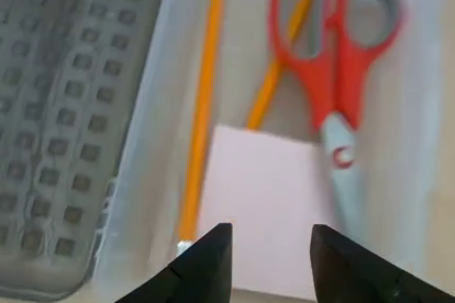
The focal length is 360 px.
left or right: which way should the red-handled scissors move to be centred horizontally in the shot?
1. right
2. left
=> 2
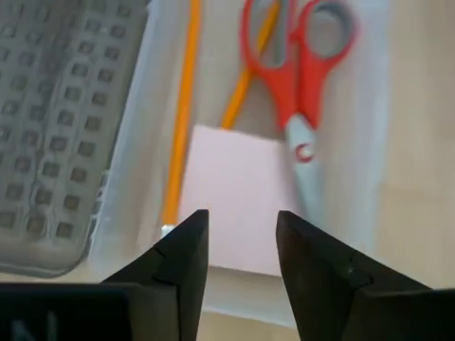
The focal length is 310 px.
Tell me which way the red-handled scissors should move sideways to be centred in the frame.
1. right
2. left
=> 2
